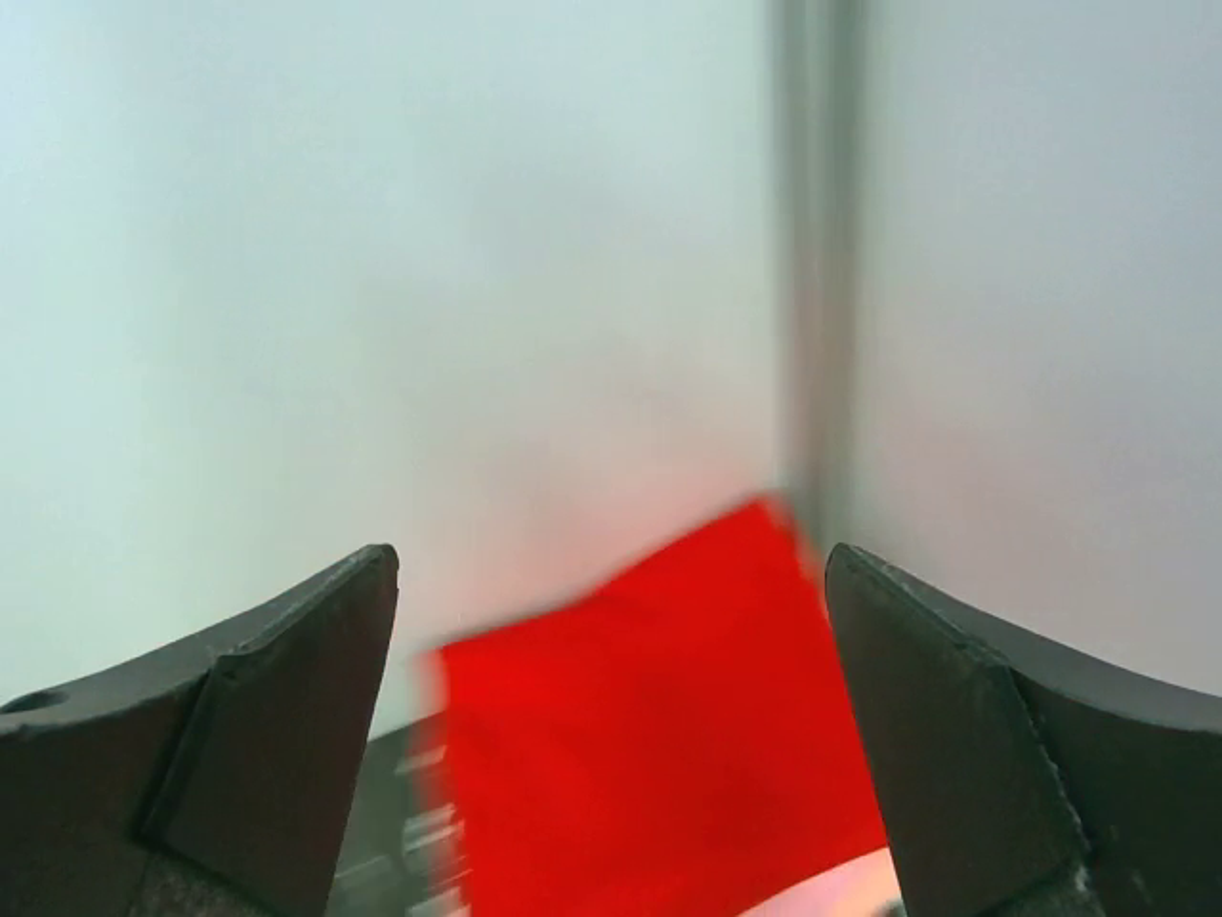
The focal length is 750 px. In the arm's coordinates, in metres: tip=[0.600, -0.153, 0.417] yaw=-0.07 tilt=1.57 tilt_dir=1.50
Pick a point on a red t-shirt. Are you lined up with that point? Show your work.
Red t-shirt: pixel (650, 746)
Where the gripper would land if lowered straight down: (739, 879)
Error right in the image ~ -0.044 m
Error up in the image ~ 0.072 m
Image right, in the arm's axes = (cos(yaw), sin(yaw)) = (cos(-0.07), sin(-0.07)) = (0.998, -0.070)
Image up, in the arm's axes = (-sin(yaw), cos(yaw)) = (0.070, 0.998)
Move = error right * image right + error up * image up = -0.044 * (0.998, -0.070) + 0.072 * (0.070, 0.998) = (-0.039, 0.075) m
Goal = tip + move = (0.600, -0.153) + (-0.039, 0.075) = (0.561, -0.078) m
Distance to move = sqrt((-0.039)**2 + 0.075**2) = 0.085 m
Lined up (within 0.02 m)? 0.085 >= 0.02, so no
